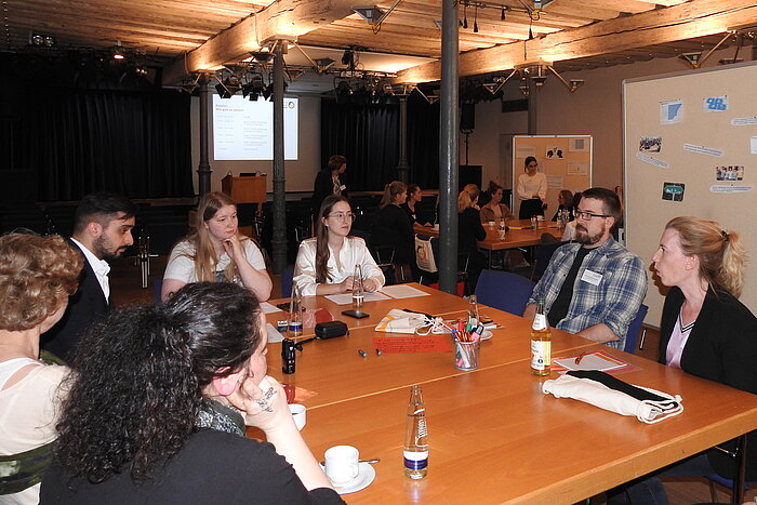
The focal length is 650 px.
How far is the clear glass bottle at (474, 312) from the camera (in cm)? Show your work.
Endpoints: (471, 295), (476, 326)
Actual span ≈ 15.3 cm
Span in pixels = √((476 - 471)² + (326 - 295)²) = 31 px
Depth = focal length × actual span / span in pixels = 650 × 15.3 / 31 = 320.8 cm
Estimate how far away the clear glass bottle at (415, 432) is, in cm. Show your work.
Endpoints: (416, 384), (415, 480)
Actual span ≈ 25.7 cm
Span in pixels = √((416 - 415)² + (480 - 384)²) = 96 px
Depth = focal length × actual span / span in pixels = 650 × 25.7 / 96 = 174.0 cm
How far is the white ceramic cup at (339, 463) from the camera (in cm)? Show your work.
Endpoints: (340, 445), (340, 486)
Actual span ≈ 10.6 cm
Span in pixels = 486 - 445 = 41 px
Depth = focal length × actual span / span in pixels = 650 × 10.6 / 41 = 168.0 cm
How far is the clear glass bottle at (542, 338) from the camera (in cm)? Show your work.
Endpoints: (541, 300), (540, 376)
Actual span ≈ 29.0 cm
Span in pixels = √((541 - 540)² + (376 - 300)²) = 76 px
Depth = focal length × actual span / span in pixels = 650 × 29.0 / 76 = 248.0 cm
